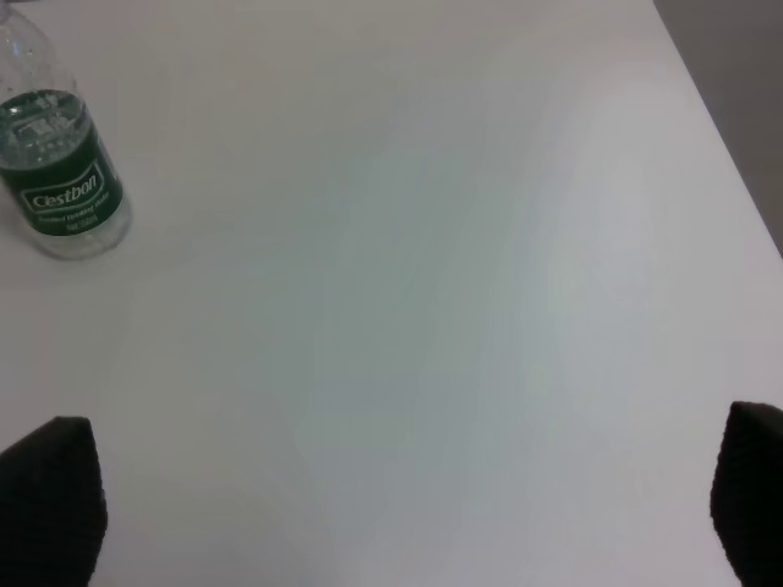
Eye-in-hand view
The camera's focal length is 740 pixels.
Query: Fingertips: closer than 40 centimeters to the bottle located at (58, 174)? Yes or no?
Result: yes
